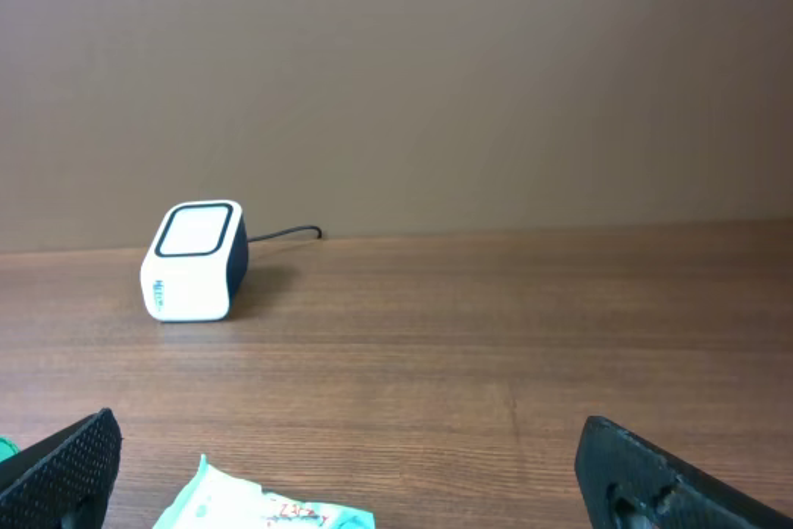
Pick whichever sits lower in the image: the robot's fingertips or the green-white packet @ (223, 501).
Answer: The green-white packet @ (223, 501).
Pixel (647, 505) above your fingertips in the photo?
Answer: No.
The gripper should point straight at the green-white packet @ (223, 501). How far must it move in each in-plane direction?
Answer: Left by 0.068 meters / down by 0.153 meters.
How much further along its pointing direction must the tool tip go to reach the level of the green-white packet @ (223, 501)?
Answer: 0.108 meters.
